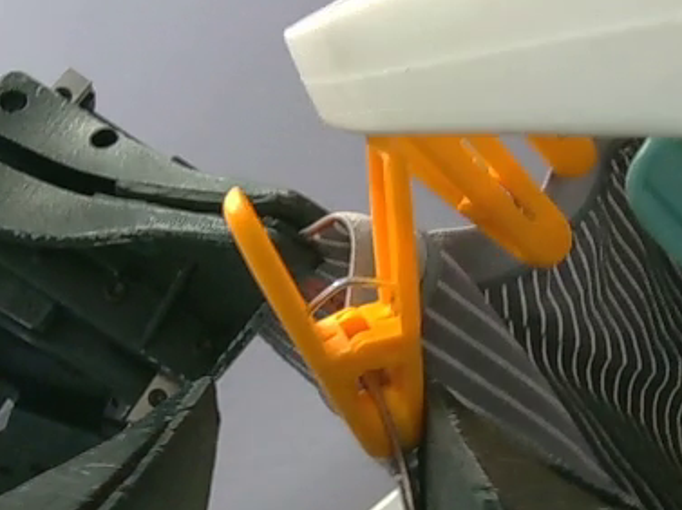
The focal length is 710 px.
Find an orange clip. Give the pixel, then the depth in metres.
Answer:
(371, 355), 0.121 metres

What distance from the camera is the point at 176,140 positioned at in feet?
2.05

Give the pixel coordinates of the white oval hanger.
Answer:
(615, 4)

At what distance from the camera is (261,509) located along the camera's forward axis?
0.73 meters

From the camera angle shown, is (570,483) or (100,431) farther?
(100,431)

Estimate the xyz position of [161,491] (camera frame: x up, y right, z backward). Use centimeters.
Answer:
(-3.4, -2.6, -10.1)

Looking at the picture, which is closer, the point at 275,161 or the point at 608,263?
the point at 608,263

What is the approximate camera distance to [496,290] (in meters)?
0.17

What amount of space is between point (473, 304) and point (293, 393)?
22.71 inches

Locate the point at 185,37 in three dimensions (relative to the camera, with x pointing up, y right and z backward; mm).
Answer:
(181, -130, -605)

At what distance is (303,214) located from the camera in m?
0.15

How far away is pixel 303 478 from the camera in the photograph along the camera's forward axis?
72.9 centimetres

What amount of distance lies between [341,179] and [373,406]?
53.7 centimetres

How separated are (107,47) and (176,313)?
45.9 centimetres

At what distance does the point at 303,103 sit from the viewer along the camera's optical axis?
0.63m

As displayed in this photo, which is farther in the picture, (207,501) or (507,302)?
(507,302)

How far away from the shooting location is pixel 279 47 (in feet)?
2.02

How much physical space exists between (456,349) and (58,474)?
0.08 metres

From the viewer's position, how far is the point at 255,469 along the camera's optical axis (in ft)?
2.36
